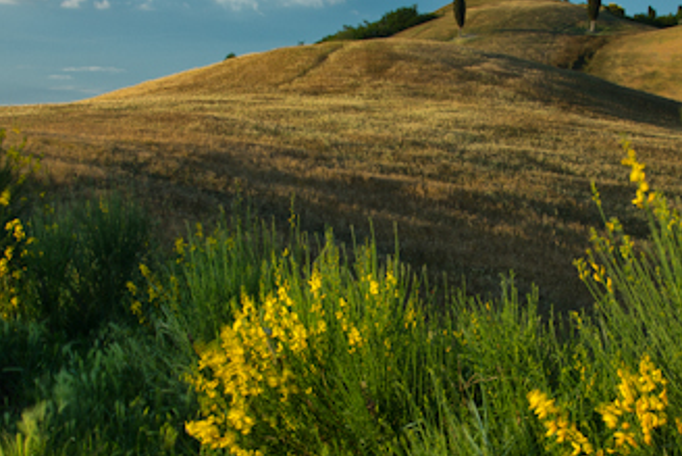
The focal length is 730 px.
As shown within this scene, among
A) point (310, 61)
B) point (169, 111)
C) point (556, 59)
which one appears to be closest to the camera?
point (169, 111)

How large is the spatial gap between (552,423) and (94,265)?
5.33 metres

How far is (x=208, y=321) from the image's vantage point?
5.06 meters

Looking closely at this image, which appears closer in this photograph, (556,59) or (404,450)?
(404,450)

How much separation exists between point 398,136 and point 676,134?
1133cm

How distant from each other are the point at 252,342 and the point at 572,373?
1.68 m

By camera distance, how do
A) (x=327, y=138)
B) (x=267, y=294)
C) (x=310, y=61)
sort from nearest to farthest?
1. (x=267, y=294)
2. (x=327, y=138)
3. (x=310, y=61)

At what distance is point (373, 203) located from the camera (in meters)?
13.0

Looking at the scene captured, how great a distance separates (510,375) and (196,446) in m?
1.80

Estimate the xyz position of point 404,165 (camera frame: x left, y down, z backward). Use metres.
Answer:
(-1.49, -1.43, -16.92)

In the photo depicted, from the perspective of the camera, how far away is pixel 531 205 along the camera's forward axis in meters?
14.0

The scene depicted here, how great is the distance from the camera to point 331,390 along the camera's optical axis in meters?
3.81

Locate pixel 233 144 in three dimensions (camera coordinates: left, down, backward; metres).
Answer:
(2.45, -1.92, -17.66)

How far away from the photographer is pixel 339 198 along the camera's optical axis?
1298 centimetres

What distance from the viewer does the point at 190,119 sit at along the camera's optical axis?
21.7 metres

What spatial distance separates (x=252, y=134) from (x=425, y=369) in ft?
54.4

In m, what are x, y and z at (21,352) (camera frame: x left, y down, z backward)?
(2.25, 0.90, -5.43)

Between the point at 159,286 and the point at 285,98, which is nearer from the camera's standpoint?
the point at 159,286

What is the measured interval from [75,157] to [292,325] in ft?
36.4

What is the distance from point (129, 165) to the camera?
45.0ft

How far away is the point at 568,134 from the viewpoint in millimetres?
23152

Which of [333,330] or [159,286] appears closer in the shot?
[333,330]

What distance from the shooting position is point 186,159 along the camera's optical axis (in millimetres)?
14956
